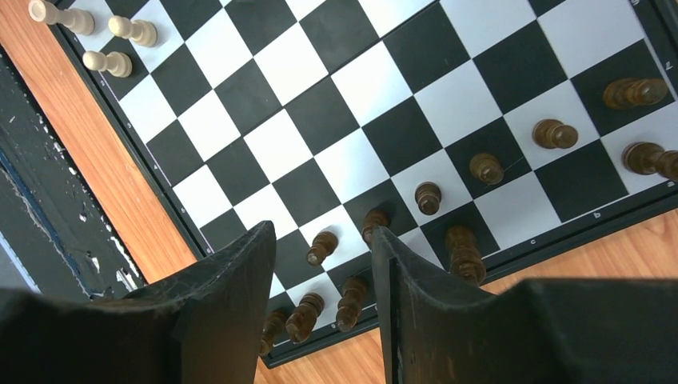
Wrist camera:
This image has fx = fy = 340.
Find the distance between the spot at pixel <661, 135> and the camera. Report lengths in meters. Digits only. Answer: 0.173
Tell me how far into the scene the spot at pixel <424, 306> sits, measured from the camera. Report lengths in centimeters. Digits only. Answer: 5.9
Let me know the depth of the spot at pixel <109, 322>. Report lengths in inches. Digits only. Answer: 1.7
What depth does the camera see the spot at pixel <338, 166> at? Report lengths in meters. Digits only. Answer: 0.217
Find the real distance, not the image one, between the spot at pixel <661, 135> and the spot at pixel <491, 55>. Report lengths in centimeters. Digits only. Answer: 9.4
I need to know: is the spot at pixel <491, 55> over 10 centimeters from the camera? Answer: Yep.
